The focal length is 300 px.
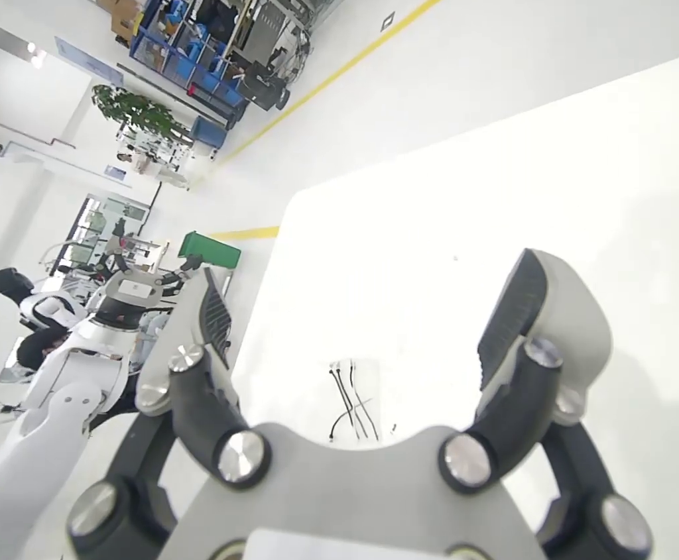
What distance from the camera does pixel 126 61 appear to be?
435.4 centimetres

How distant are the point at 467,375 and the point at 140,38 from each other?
6032mm

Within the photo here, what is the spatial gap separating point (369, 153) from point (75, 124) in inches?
271.02

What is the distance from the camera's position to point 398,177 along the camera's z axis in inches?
17.85

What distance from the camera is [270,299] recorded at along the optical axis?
0.682 metres

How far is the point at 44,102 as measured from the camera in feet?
17.813

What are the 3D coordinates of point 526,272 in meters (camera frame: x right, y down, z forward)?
(0.060, -0.003, 0.091)

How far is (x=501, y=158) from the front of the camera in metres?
0.320

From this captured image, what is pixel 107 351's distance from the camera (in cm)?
48.2

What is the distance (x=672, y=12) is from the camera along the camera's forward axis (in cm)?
71.6

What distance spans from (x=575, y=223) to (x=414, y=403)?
242mm

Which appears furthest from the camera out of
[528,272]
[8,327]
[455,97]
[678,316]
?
[8,327]

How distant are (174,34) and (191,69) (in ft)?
1.478

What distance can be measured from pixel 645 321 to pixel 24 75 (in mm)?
8423

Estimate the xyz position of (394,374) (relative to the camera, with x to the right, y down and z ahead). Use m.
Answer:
(0.068, 0.111, 0.367)

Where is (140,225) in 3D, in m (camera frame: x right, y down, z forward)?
(-4.156, -1.188, 6.373)

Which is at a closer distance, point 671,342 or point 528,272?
point 528,272

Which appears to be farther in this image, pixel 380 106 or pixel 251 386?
pixel 380 106

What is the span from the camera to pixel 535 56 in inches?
40.38

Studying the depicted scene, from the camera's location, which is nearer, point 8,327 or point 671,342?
point 671,342

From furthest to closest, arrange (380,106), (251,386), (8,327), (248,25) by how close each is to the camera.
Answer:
1. (8,327)
2. (248,25)
3. (380,106)
4. (251,386)

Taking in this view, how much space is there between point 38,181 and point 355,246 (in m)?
7.846

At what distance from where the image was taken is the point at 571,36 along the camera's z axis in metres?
0.930
